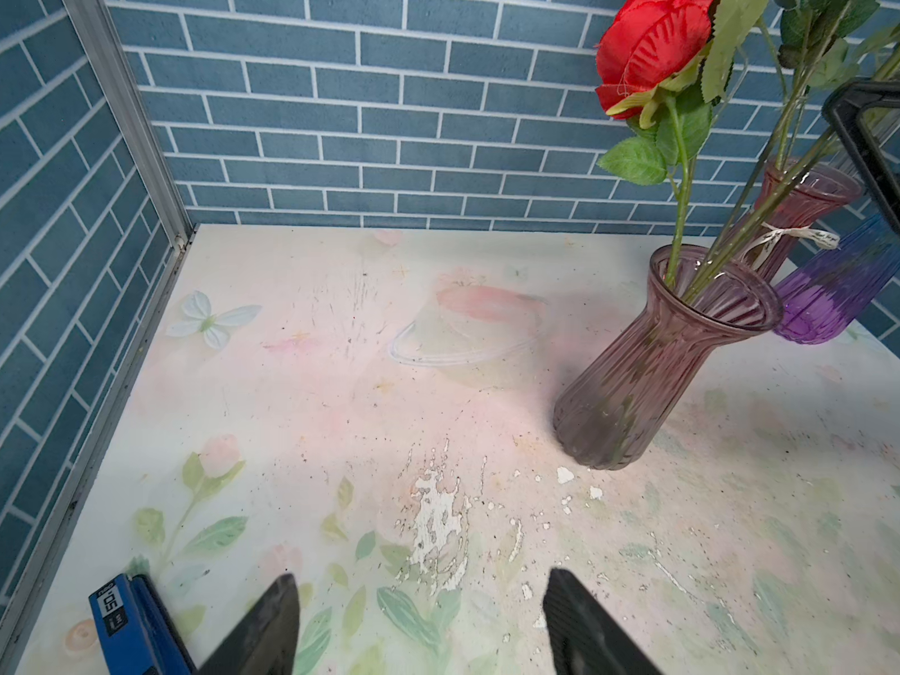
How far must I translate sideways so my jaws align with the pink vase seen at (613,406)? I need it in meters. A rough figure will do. 0.20m right
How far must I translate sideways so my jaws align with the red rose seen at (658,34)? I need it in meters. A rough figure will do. 0.16m right
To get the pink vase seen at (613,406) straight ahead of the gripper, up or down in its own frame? down
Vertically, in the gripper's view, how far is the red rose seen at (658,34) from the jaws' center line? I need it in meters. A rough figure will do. 0.16m up
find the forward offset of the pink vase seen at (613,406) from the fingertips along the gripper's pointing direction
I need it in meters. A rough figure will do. 0.26m
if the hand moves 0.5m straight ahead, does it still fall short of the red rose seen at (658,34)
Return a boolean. false
